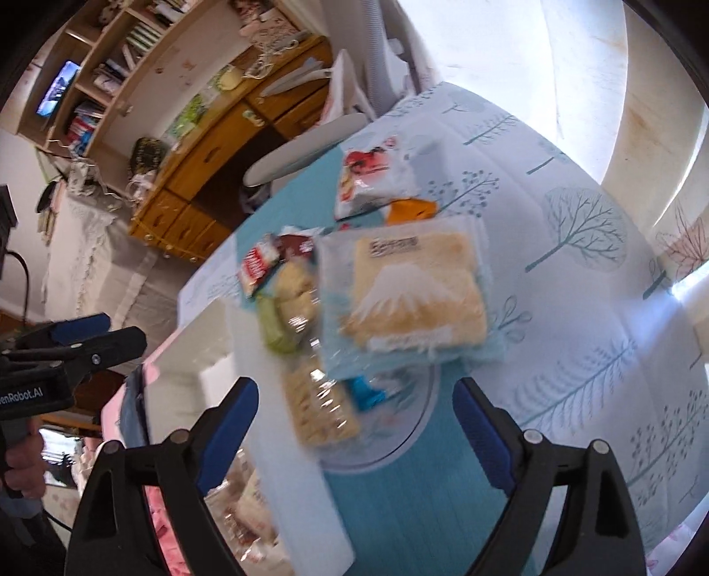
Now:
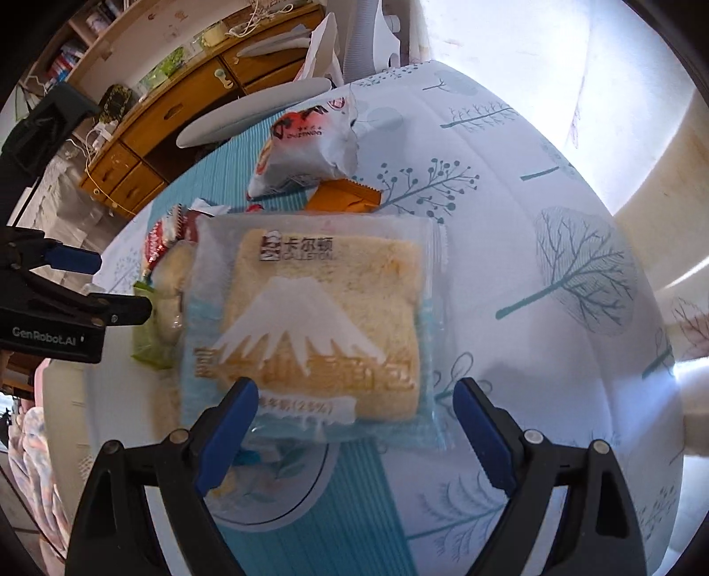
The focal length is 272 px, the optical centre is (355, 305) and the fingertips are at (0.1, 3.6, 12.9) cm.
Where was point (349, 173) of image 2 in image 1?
[412, 193]
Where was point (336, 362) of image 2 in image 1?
[435, 307]
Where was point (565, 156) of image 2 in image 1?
[557, 146]
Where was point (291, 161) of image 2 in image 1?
[372, 190]
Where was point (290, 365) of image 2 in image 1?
[407, 314]
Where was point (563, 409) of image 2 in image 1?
[584, 326]
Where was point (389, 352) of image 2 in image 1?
[464, 297]
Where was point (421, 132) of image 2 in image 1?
[451, 151]
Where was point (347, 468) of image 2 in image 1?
[447, 389]
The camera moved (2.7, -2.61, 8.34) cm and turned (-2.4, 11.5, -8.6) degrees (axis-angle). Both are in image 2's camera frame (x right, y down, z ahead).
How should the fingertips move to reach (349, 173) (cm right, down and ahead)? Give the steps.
Same point in image 1: (412, 193)
Lens distortion: too large to triangulate
Estimated depth ≈ 15.7 cm
Right of the camera ≈ -0.4 cm
Down from the camera ≈ -8.3 cm
From the fingertips = (right, down, depth) - fingertips = (-0.4, -8.3, 15.7) - (0.1, 3.6, 12.9) = (-0.5, -11.9, 2.8) cm
Between the fingers? no
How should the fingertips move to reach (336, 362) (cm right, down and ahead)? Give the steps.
Same point in image 1: (435, 307)
Lens distortion: small
Corrected for the turn = (435, 307) rotated by (2.4, -11.5, 8.6) degrees = (378, 303)
Disparity in y = 303 - 362 = -59 px
Pixels from centre = 303 - 305 = -2 px
Depth = (focal length × move down - pixels from centre × move ahead) / disparity = (272 × (-2.61) - (-2) × 8.34) / (-59) = (-709.92 - (-16.68)) / (-59) = -693.24 / (-59) = 11.7 cm
Right of the camera = (x - centre x) × depth / focal length = (336 - 355) × 11.7 / 272 = -0.8 cm
Down from the camera = (y - centre y) × depth / focal length = (362 - 305) × 11.7 / 272 = 2.5 cm
From the fingertips = (right, down, depth) - fingertips = (-0.8, 2.5, 11.7) - (0.1, 3.6, 12.9) = (-0.9, -1.1, -1.2) cm
Between the fingers? maybe
